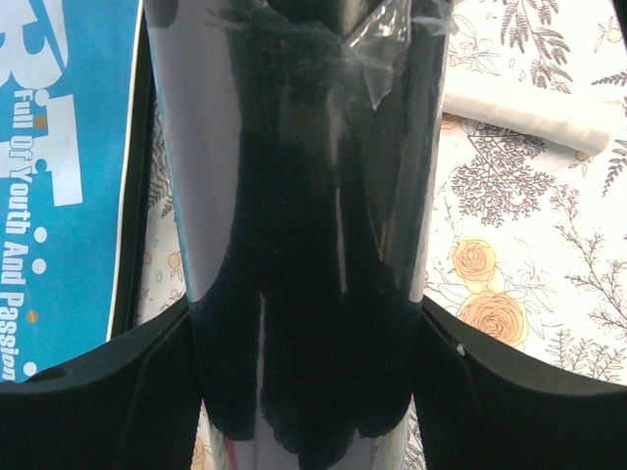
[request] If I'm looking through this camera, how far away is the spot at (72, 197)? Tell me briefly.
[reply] 31.7 cm or so.
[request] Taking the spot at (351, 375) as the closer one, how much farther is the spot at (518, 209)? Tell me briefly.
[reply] About 16.5 cm.
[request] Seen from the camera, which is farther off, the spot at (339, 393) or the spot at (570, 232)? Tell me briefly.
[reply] It's the spot at (570, 232).
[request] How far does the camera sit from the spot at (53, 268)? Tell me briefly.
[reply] That's 31.8 cm.
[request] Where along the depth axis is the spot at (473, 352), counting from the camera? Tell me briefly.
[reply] Close to 8.7 cm.
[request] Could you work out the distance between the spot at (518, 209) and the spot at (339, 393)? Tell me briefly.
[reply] Roughly 21.2 cm.
